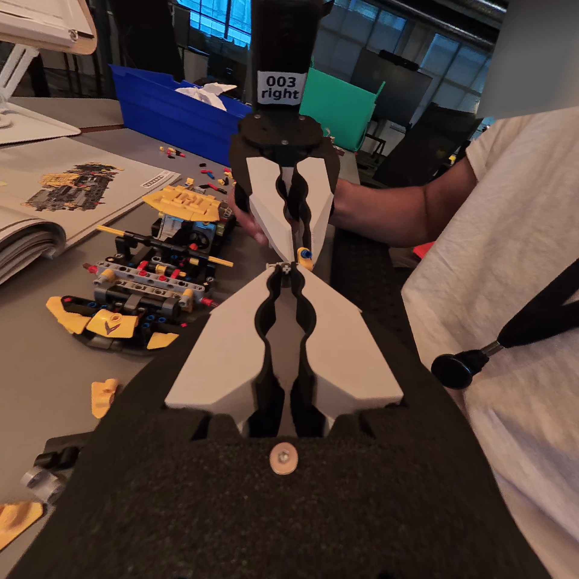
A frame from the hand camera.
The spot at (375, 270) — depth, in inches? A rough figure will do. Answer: Maybe 14 inches.
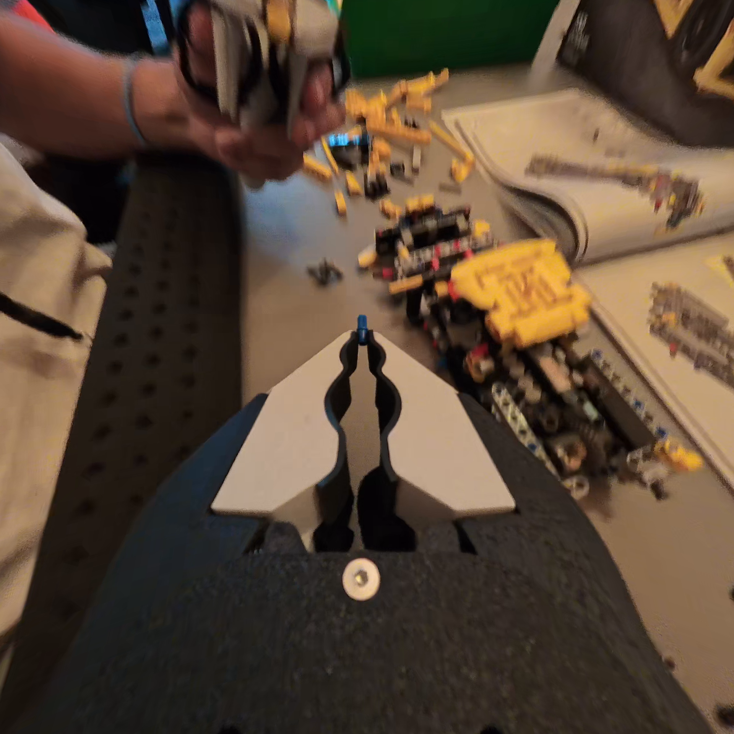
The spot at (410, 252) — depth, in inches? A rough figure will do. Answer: Maybe 10 inches.
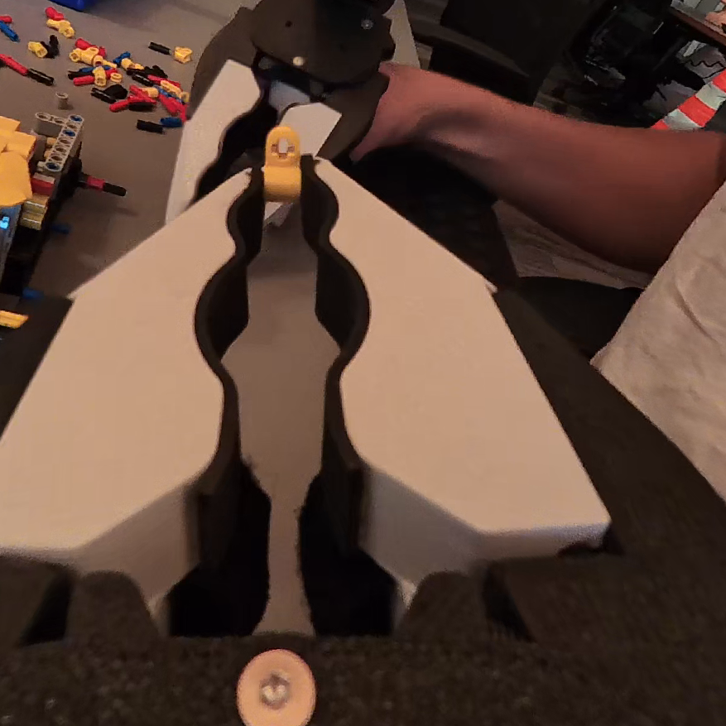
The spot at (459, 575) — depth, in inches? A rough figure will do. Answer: Maybe 3 inches.
